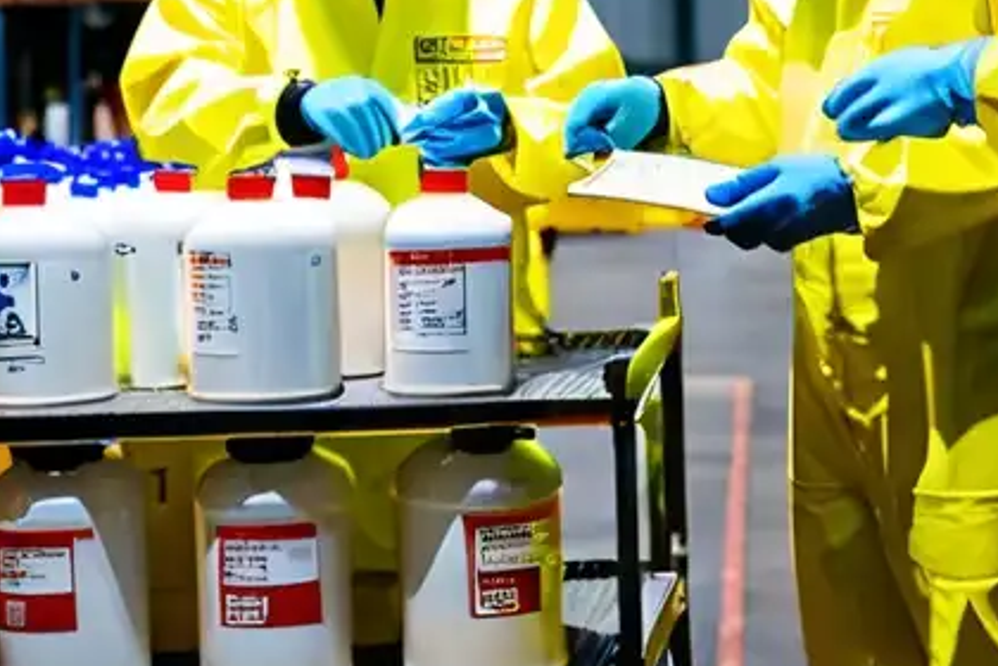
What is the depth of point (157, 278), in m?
3.562
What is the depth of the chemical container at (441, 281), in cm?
339.8
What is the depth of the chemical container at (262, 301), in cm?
337.3
